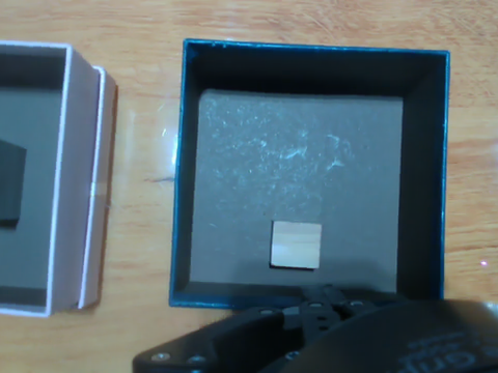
For the pale wooden block at (x=296, y=236), the width is one inch.
Relative to the camera, the pale wooden block at (x=296, y=236) sits at a depth of eleven inches.
